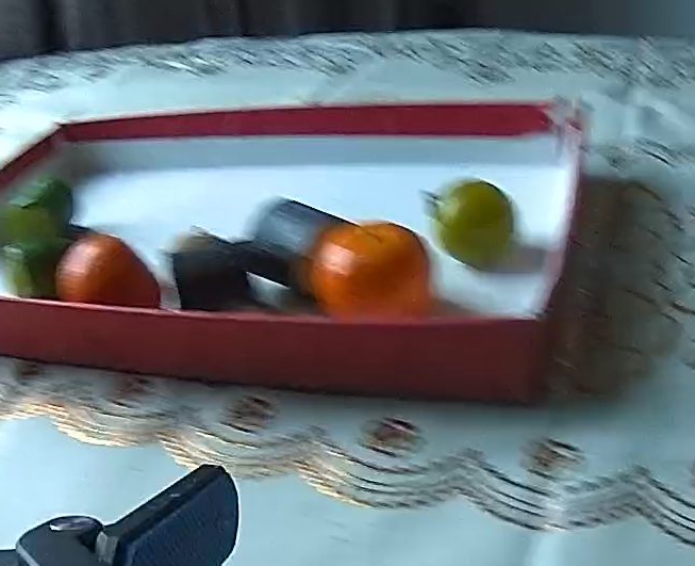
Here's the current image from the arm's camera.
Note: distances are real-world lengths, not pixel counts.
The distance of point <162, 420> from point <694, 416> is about seven inches.
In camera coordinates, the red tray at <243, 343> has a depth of eleven inches.
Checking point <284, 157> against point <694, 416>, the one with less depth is point <694, 416>.
